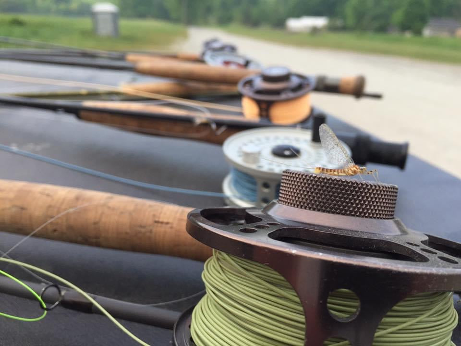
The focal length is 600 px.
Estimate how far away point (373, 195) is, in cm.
24.4
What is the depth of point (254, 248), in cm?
22.8
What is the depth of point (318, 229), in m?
0.239
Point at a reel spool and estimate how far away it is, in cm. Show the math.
Pixel: (267, 162)
Opposite edges: (222, 183), (343, 142)
Span in pixels = sqrt((343 - 222)^2 + (183 - 142)^2) = 128 px
Physical span: about 7.7 cm
Distance from the camera = focal length * physical span / span in pixels = 600 * 7.7 / 128 = 36.1 cm
